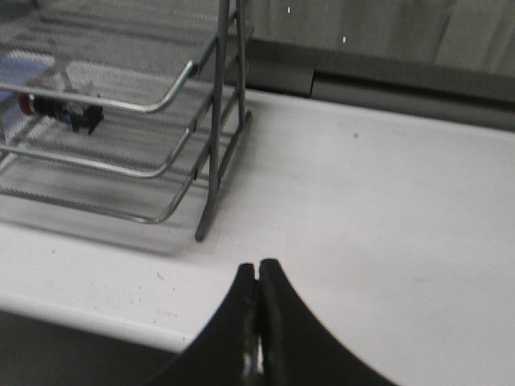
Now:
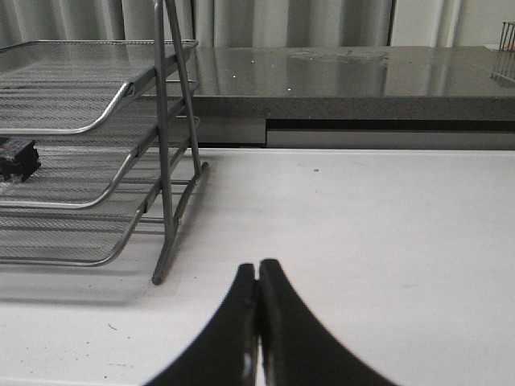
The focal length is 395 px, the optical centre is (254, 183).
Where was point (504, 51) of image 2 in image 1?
out of view
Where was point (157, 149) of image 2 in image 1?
[210, 114]
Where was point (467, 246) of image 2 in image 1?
[484, 245]
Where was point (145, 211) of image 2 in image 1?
[195, 177]
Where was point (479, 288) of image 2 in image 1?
[484, 290]
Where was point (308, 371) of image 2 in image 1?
on the gripper
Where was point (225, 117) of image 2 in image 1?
[274, 63]
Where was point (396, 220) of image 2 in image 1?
[423, 206]
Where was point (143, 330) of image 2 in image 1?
[186, 284]
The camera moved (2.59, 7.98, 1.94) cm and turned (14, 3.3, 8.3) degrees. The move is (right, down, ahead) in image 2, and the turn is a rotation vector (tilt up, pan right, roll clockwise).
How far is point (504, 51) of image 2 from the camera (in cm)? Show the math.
In image 1: out of view, so can't triangulate
Depth ≈ 109.7 cm
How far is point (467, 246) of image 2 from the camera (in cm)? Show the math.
In image 1: (484, 245)
Lens distortion: small
Corrected for the turn = (484, 245) rotated by (-14, -3.3, -8.3) degrees = (481, 311)
Shift in y = 311 − 246 = 65 px
Pixels from centre = 311 − 183 = 128 px
Depth = (focal length × move down − pixels from centre × move ahead) ÷ shift = (395 × 7.98 − 128 × 1.94) ÷ 65 = (3152.1 − 248.32) ÷ 65 = 2903.78 ÷ 65 = 44.7 cm
